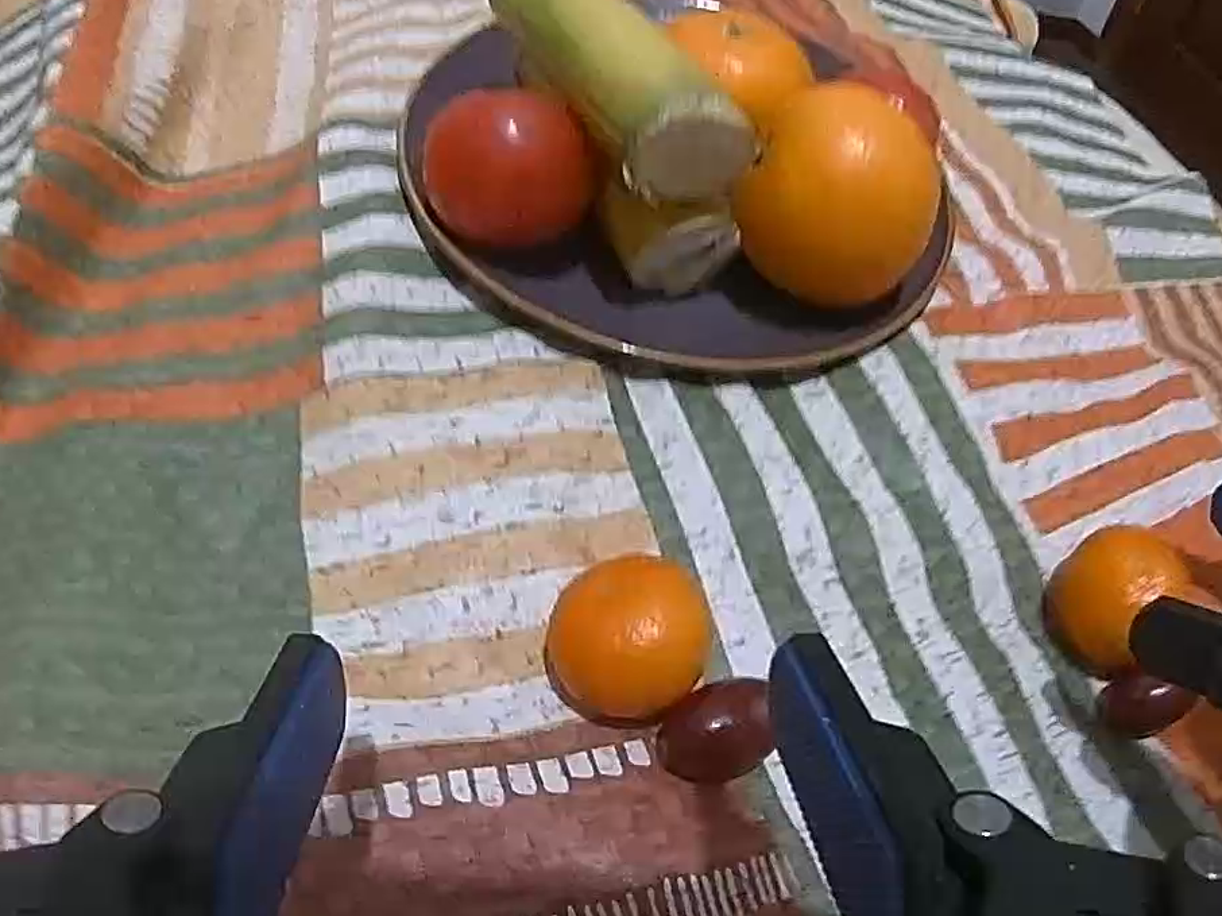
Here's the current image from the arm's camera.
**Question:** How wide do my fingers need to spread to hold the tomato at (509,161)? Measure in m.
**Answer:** Best guess: 0.050m.

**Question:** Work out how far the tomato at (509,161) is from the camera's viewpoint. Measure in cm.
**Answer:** About 21.8cm.

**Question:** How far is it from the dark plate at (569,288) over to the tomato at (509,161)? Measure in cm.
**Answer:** roughly 4.4cm

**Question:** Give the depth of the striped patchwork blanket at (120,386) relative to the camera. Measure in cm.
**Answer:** The striped patchwork blanket at (120,386) sits about 21.5cm away.

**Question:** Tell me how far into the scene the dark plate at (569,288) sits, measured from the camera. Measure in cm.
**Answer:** Close to 24.5cm.

